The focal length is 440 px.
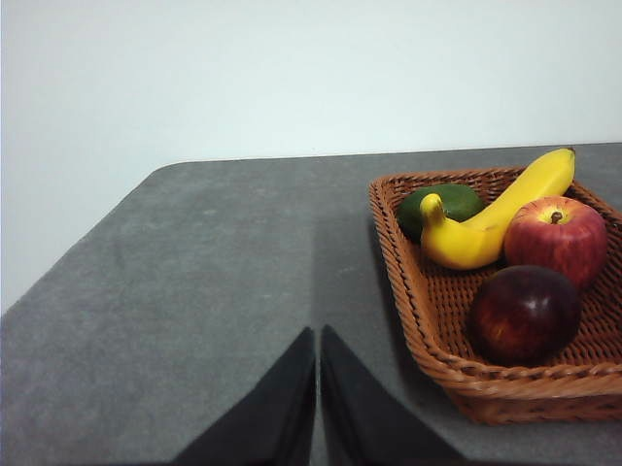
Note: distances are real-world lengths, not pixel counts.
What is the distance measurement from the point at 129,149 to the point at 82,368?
19.05 inches

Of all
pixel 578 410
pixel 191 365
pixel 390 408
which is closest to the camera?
pixel 390 408

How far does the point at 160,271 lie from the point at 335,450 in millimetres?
365

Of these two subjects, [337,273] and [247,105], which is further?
[247,105]

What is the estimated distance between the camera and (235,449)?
7.0 centimetres

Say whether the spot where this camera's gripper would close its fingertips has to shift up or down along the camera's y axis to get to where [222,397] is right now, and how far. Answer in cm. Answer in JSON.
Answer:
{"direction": "down", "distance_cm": 7.7}

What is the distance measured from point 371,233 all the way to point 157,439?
293 mm

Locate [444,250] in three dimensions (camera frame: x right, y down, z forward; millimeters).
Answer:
(99, 14, 346)

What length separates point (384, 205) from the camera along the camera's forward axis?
0.40 m

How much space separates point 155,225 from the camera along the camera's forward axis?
0.52 m

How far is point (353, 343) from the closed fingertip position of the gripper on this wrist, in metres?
0.21

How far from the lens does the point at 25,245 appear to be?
0.79 m

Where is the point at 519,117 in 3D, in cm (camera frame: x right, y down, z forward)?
(32.0, -18.4, 70.6)

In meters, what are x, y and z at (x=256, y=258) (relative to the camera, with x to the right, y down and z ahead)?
(-0.063, 0.025, 0.443)

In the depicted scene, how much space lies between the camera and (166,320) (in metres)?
0.36

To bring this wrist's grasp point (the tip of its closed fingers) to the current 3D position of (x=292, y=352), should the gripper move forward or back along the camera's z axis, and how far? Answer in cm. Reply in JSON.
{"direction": "back", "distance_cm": 1.9}

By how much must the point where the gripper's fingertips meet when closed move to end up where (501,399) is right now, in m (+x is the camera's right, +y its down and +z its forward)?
(0.094, 0.057, 0.108)

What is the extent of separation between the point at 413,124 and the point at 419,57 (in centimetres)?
10.0

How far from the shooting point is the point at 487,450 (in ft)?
0.80

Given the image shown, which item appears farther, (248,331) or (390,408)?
(248,331)

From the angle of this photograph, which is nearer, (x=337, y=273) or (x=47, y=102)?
(x=337, y=273)

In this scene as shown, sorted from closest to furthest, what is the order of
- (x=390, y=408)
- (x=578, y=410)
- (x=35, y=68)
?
(x=390, y=408) < (x=578, y=410) < (x=35, y=68)

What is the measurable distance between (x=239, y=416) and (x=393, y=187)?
0.39 meters

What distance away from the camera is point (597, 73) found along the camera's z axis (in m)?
0.67

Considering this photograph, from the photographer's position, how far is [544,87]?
2.239ft

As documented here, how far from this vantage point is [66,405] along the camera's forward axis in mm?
288

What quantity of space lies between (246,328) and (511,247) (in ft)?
0.71
